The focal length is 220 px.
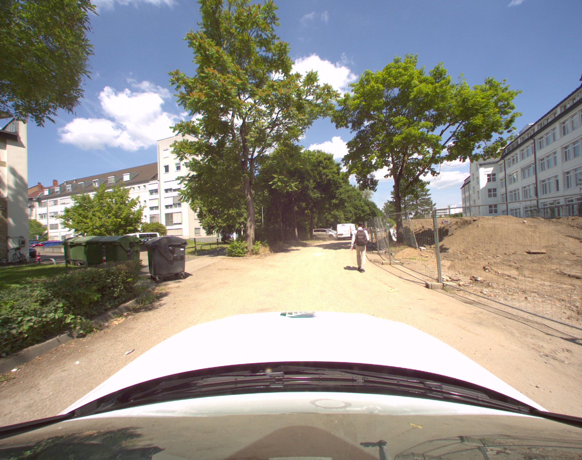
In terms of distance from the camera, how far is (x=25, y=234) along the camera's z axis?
44.0 ft

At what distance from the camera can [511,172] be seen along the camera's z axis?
49897mm

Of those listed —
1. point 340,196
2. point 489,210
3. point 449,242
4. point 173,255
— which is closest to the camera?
point 173,255

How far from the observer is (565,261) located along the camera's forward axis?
26.6 ft

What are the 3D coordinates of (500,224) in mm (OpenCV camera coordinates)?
(10733, -228, 11390)

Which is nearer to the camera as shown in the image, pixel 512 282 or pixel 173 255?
pixel 512 282

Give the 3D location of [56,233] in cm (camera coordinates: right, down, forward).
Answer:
(-6121, 126, 5576)

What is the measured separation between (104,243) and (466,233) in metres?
17.9

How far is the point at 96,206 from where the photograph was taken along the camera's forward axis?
30505 mm

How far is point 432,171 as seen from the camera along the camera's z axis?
14.2 meters

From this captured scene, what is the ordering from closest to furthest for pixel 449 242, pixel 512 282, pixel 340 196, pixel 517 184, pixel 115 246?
1. pixel 512 282
2. pixel 115 246
3. pixel 449 242
4. pixel 340 196
5. pixel 517 184

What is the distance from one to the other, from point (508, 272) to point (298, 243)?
50.2 ft

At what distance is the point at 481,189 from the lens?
2270 inches

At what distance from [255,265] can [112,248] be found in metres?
5.75

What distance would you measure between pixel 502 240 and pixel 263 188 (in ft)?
48.2

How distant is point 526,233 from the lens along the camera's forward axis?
10.5 meters

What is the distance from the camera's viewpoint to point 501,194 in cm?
5569

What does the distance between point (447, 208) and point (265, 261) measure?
7.99 meters

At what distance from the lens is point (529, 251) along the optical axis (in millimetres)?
9597

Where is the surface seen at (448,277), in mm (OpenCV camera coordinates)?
(4234, 1340, 6026)

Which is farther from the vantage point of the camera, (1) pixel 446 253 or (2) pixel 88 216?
(2) pixel 88 216

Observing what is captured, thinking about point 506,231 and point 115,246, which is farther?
point 506,231

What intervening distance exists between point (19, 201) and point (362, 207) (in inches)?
2346
